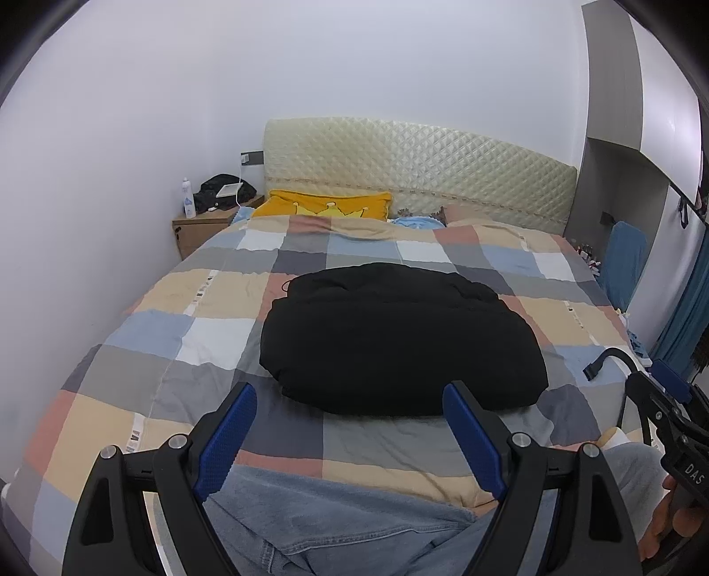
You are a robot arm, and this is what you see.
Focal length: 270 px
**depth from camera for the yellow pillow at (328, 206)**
114.8 centimeters

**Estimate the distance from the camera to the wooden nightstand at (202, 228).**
119.0 centimeters

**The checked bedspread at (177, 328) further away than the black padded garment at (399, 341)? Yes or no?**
yes

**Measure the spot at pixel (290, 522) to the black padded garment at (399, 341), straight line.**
30.4 centimeters

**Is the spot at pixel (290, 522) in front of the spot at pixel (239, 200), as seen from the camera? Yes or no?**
yes

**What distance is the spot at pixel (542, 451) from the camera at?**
6.2 centimeters

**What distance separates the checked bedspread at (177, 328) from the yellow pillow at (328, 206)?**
82.6 centimeters

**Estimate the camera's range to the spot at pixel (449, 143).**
107.4 centimeters

